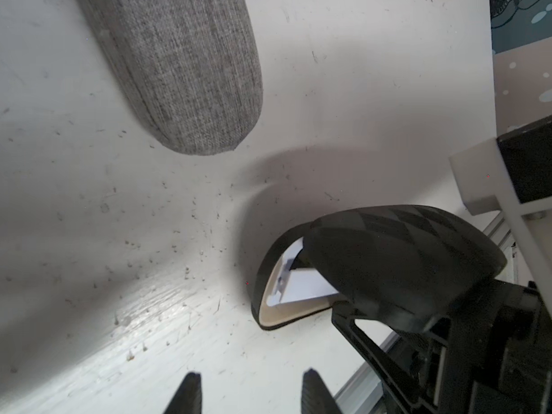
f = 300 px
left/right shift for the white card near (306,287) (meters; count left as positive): -0.036
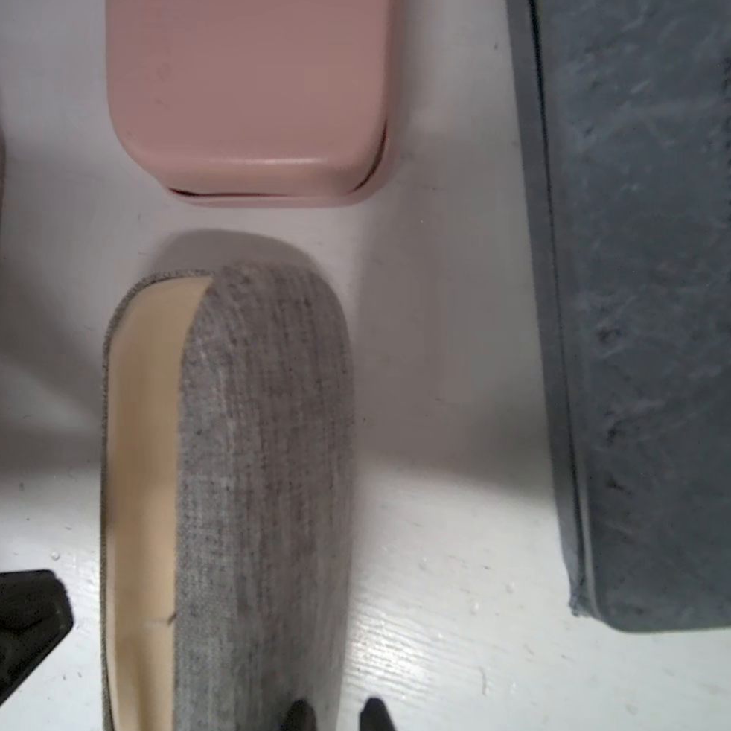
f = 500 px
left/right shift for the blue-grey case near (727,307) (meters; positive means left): -0.084
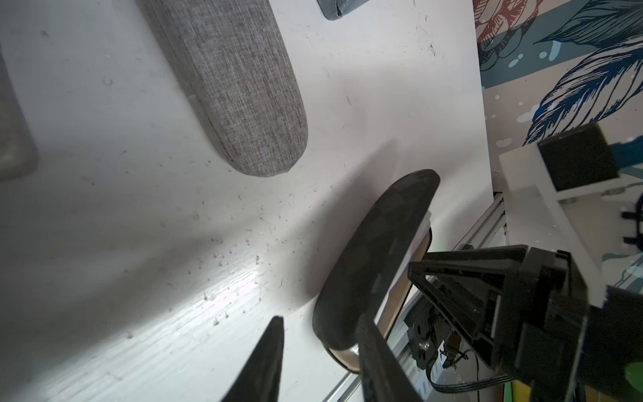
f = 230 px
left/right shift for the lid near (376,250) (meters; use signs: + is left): -0.040
